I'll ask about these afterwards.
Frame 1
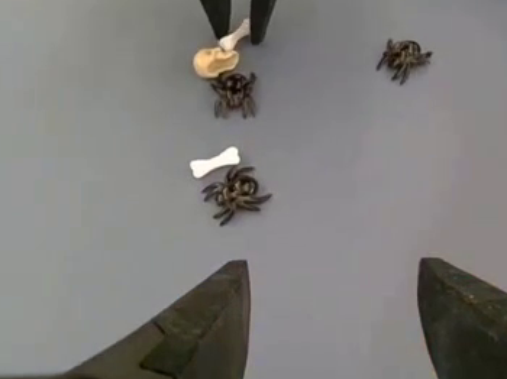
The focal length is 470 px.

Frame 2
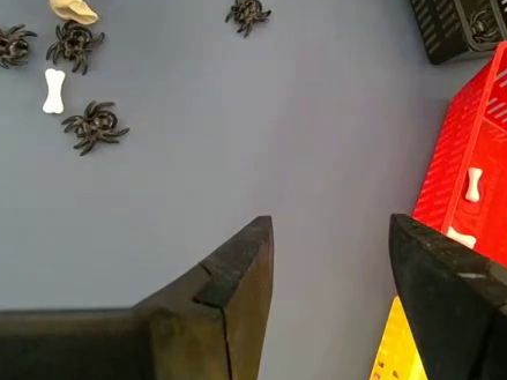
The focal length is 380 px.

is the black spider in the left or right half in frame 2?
left
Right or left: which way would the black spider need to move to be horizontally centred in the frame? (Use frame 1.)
left
